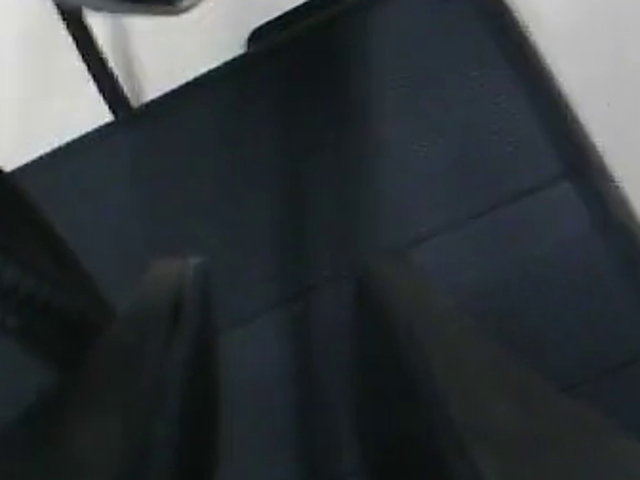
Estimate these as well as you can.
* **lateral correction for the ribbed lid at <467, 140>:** right: 1.7 inches
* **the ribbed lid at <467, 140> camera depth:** 8.4 inches
